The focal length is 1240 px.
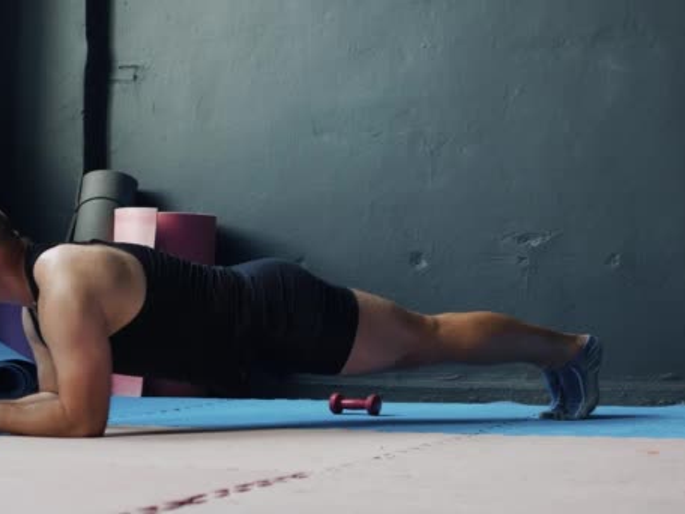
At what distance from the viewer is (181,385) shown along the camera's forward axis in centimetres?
561

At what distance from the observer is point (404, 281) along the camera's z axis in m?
5.76

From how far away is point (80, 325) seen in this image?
316 centimetres

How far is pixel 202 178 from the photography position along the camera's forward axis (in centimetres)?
609

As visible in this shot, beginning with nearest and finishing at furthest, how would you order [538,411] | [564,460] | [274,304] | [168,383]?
[564,460]
[274,304]
[538,411]
[168,383]

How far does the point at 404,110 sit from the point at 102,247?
2.64 metres

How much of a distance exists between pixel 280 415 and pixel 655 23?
2474 mm

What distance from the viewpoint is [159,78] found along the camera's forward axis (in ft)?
20.3

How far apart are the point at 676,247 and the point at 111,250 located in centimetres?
285

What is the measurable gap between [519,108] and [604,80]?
0.39 m

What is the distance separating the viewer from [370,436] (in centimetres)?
345

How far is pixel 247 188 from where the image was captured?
6.01m

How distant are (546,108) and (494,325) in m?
1.94

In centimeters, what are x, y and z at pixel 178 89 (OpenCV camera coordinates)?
(-82, -84, 616)

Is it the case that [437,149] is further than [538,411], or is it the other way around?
[437,149]

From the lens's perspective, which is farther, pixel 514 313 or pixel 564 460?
pixel 514 313

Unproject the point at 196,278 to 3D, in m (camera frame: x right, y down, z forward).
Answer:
(-0.42, 0.06, 3.58)

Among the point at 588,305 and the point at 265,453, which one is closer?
the point at 265,453

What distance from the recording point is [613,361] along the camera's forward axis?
5416 millimetres

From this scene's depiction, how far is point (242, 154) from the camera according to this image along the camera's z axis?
19.8 feet

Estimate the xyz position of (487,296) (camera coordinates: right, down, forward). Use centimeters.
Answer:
(66, 18, 562)

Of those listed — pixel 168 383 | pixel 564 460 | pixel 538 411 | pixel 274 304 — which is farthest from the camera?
pixel 168 383

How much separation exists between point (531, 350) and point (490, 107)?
1978 mm
